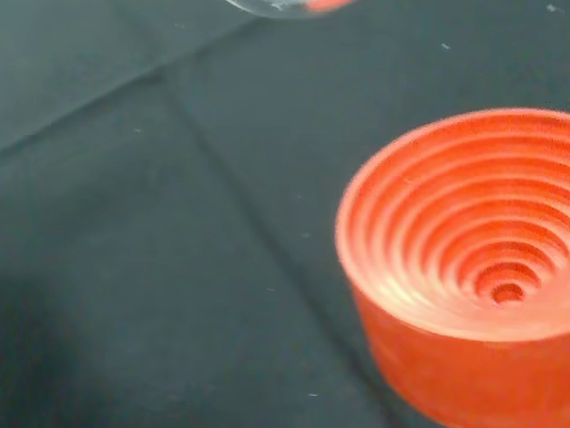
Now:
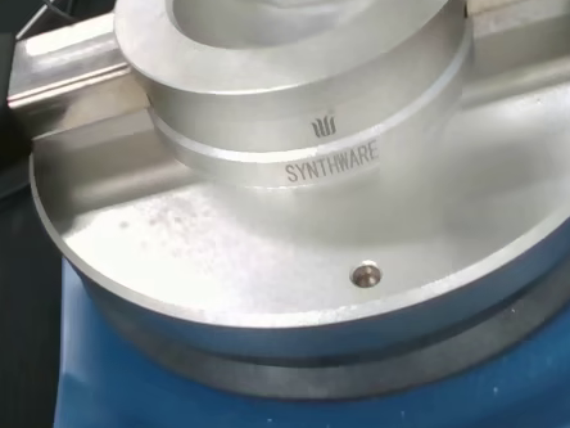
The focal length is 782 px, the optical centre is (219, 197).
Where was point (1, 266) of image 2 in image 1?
out of view
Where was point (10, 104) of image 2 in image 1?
out of view
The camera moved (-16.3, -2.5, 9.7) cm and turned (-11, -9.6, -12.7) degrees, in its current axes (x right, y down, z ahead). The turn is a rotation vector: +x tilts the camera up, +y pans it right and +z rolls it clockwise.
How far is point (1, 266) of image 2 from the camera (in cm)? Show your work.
Same point in image 1: out of view, so can't triangulate
Depth by eye ≈ 30.1 cm
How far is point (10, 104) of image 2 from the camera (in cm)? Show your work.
Same point in image 1: out of view, so can't triangulate
Depth by eye ≈ 17.2 cm
